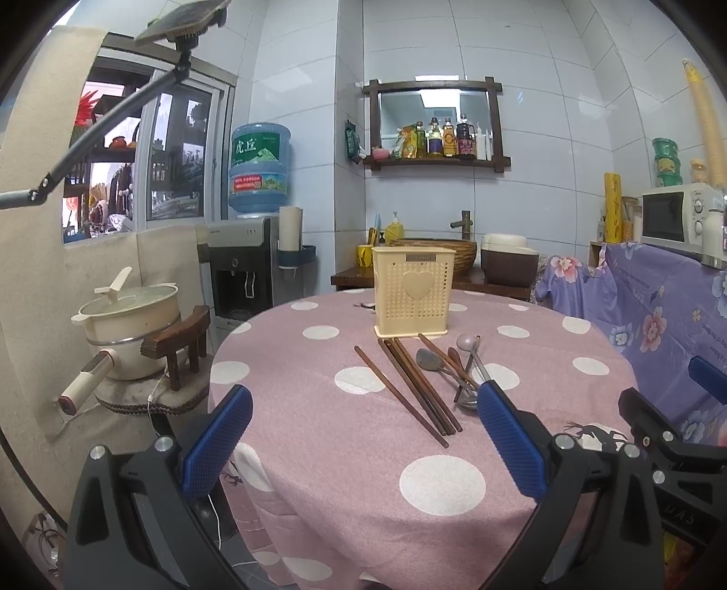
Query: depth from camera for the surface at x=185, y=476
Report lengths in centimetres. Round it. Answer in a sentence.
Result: The camera is separated from the surface at x=185, y=476 by 6 cm.
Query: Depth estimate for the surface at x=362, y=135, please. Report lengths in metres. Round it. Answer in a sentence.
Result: Looking through the camera, the surface at x=362, y=135 is about 1.35 m away.
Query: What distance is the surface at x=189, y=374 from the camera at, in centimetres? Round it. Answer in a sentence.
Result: The surface at x=189, y=374 is at a depth of 54 cm.
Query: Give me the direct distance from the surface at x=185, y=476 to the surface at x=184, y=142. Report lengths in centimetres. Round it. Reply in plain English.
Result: Straight-line distance, the surface at x=185, y=476 to the surface at x=184, y=142: 141 cm.
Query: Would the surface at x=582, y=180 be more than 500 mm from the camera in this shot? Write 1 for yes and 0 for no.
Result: 1
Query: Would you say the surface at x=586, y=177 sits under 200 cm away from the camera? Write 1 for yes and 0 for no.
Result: 1
